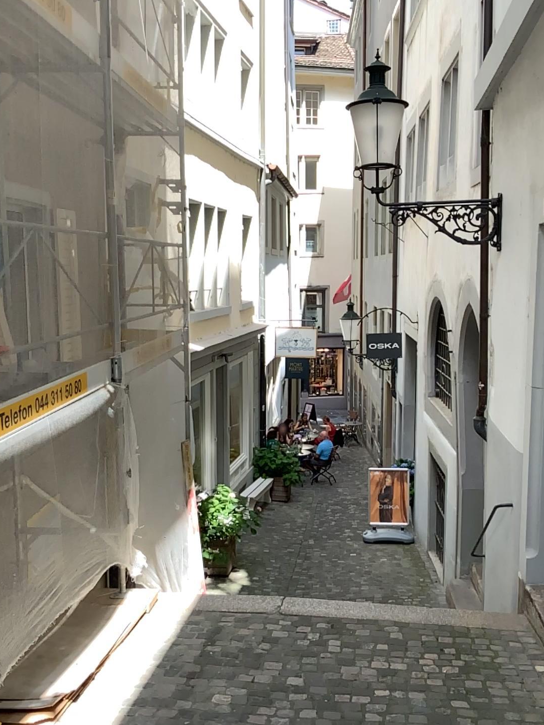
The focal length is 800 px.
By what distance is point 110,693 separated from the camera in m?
3.90

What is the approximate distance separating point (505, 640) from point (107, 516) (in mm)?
2515

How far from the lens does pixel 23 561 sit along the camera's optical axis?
11.9ft

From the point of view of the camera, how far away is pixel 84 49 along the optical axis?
184 inches

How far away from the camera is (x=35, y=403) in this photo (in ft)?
13.0

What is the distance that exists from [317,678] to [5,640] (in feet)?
5.39

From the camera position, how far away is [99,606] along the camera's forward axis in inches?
183

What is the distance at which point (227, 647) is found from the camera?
4.63 metres

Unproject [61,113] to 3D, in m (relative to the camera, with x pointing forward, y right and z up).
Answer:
(4.23, -1.08, 1.28)

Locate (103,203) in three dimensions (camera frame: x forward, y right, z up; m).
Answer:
(4.95, -1.02, 0.96)

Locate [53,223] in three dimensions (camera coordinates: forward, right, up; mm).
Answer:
(4142, -1100, 705)

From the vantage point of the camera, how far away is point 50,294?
13.4 feet

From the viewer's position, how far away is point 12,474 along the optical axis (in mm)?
3572

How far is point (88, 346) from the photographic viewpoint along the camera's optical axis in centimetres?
476
